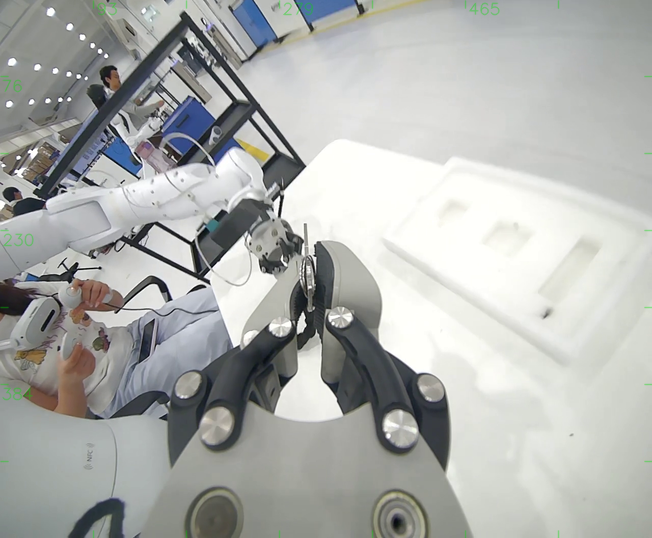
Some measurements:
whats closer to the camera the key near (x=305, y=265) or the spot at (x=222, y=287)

key near (x=305, y=265)

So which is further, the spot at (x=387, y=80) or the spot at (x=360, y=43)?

spot at (x=360, y=43)

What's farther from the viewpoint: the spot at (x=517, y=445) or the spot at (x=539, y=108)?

spot at (x=539, y=108)

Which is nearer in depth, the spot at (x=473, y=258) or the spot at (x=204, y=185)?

spot at (x=473, y=258)

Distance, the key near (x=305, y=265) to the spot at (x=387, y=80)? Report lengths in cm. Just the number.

222.3

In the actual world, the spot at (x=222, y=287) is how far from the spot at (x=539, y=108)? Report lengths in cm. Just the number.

155.0

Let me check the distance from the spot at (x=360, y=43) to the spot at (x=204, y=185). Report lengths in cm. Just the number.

296.5

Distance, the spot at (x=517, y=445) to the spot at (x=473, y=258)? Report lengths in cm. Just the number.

23.3

